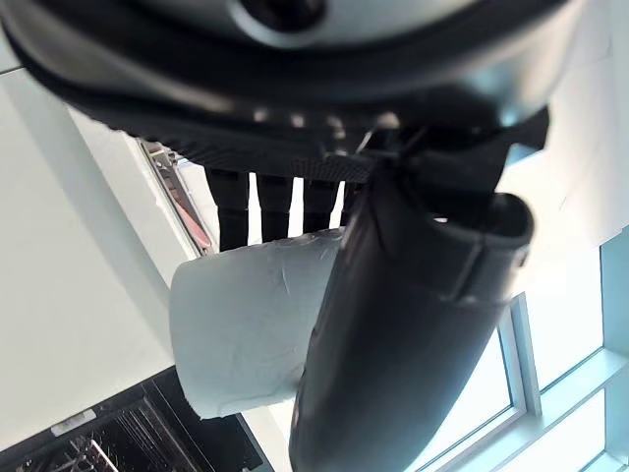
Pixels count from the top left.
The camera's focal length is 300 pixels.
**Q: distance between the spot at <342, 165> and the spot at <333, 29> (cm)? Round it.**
3 centimeters.

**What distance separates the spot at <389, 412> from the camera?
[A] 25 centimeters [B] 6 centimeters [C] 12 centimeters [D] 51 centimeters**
[B] 6 centimeters

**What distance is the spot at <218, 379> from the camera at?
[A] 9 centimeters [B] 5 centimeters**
[A] 9 centimeters

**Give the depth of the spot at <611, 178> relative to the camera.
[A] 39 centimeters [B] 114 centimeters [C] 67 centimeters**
[B] 114 centimeters

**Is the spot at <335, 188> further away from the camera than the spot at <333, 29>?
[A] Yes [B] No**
[A] Yes

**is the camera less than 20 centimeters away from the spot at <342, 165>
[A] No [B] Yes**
[B] Yes

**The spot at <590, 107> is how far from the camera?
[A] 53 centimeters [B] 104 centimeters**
[B] 104 centimeters

